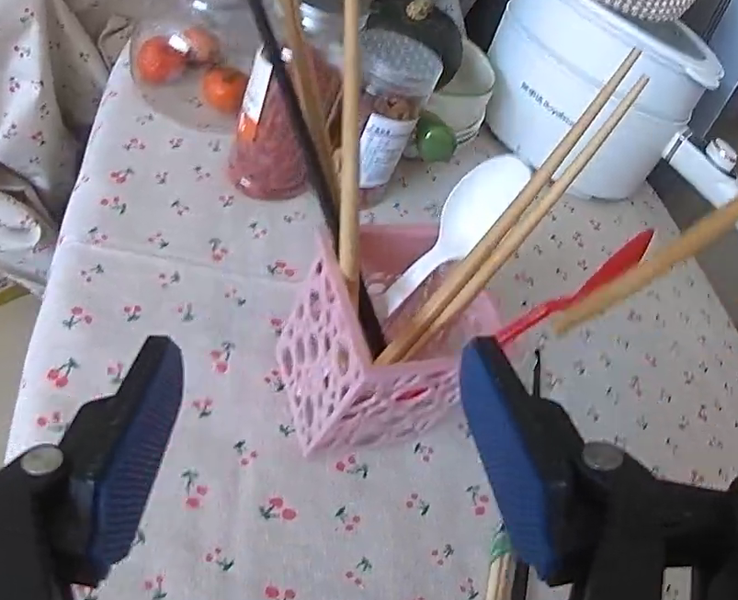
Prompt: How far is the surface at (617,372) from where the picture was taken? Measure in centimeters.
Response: Roughly 39.7 centimeters.

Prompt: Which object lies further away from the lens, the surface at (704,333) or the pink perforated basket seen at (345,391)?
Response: The surface at (704,333) sits farther back.

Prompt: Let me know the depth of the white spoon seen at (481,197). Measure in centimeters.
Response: 24.6 centimeters from the camera.

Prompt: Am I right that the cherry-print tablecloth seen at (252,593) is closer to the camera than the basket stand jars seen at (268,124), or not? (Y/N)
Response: Y.

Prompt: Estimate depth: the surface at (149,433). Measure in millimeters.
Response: About 95 millimeters.

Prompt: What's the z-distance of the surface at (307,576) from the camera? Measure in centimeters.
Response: Maybe 24.1 centimeters.

